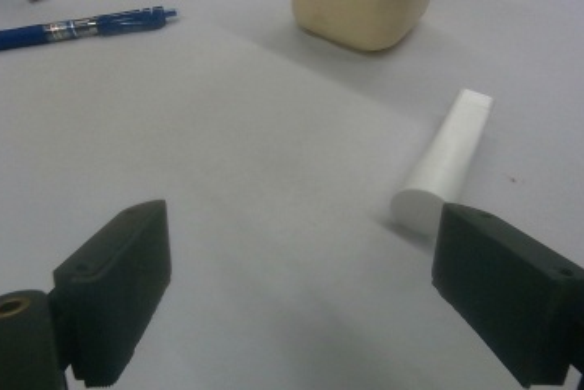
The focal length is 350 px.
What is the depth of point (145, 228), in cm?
8.1
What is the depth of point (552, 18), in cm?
27.6
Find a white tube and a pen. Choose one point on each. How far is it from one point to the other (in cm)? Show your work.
White tube: at (443, 160), depth ≈ 15.6 cm
Pen: at (68, 30), depth ≈ 25.2 cm
Gap across the image ≈ 24.4 cm
Depth gap = 25.2 − 15.6 = 9.6 cm
Straight-line distance = √(gap across the image² + depth gap²) = √(24.4² + 9.6²) = 26.2 cm
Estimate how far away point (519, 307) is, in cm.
6.9
